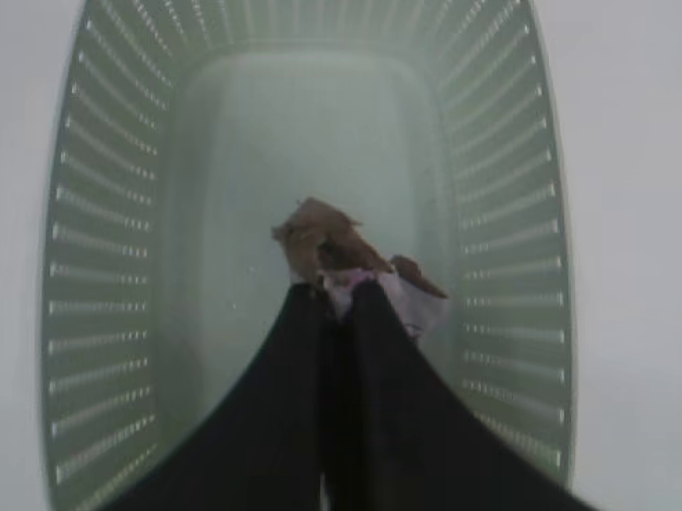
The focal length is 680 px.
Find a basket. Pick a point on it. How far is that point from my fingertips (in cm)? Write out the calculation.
Where the fingertips would meet: pixel (331, 304), depth ≈ 12.1 cm
Basket: pixel (101, 273), depth ≈ 23.4 cm
Forward = object depth - fingertip depth = 23.4 - 12.1 = 11.3 cm
Right of the fingertips ≈ -8.0 cm
Down from the fingertips ≈ 1.3 cm
Total distance = sqrt(forward^2 + right^2 + down^2) = sqrt(11.3^2 + (-8.0)^2 + 1.3^2) = 13.9 cm
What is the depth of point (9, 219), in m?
0.295
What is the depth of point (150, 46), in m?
0.273
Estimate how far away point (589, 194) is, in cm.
31.3
